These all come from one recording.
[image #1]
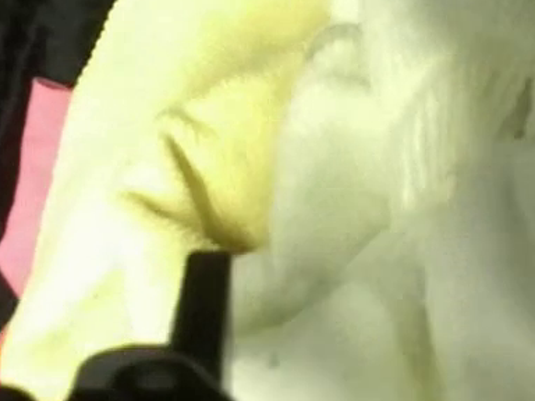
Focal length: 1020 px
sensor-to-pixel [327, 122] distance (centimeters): 17.6
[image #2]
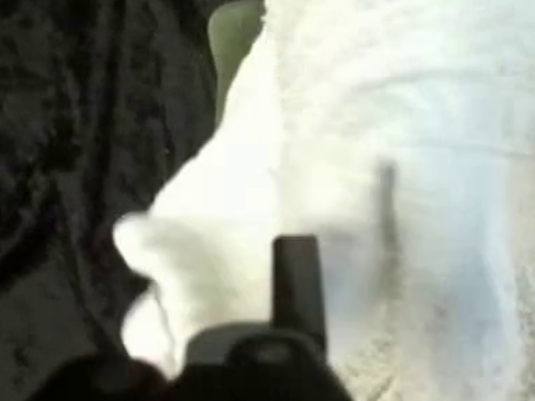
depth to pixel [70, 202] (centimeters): 35.9
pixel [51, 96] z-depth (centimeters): 34.8
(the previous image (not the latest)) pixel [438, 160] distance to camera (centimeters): 16.2
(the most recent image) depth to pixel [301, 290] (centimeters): 14.5
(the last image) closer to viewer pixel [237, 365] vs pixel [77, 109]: pixel [237, 365]
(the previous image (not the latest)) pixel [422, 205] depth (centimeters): 16.3
